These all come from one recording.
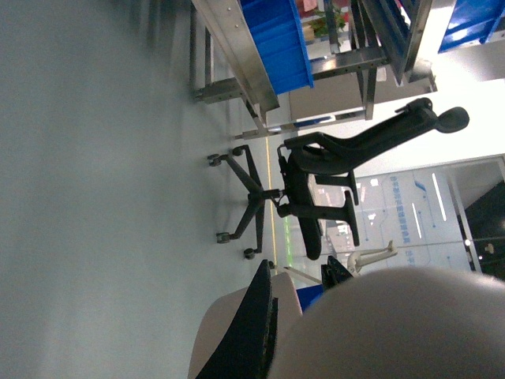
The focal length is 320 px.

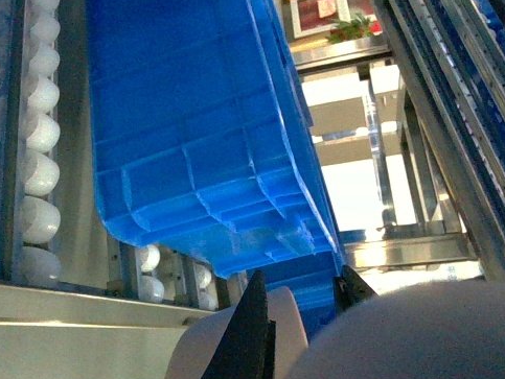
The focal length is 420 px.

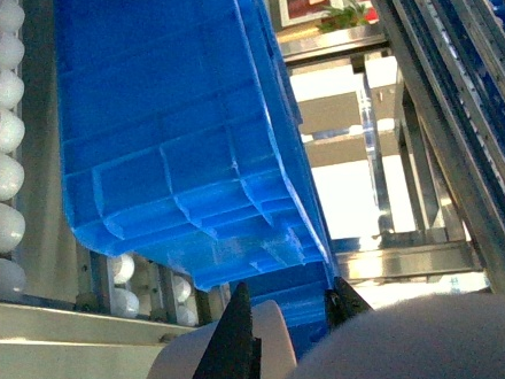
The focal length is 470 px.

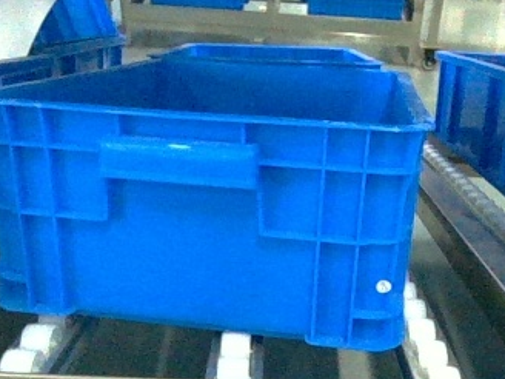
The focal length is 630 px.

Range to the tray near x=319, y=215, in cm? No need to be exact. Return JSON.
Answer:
{"estimate_cm": 40}
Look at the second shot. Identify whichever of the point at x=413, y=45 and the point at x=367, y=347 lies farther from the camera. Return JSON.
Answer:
{"estimate": "point at x=413, y=45"}
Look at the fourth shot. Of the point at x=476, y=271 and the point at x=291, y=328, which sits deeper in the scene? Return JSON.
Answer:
{"estimate": "point at x=476, y=271"}
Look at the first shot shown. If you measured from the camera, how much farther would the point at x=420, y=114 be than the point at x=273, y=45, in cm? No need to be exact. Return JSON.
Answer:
{"estimate_cm": 38}
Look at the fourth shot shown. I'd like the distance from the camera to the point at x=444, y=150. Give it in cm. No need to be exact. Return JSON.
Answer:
{"estimate_cm": 128}
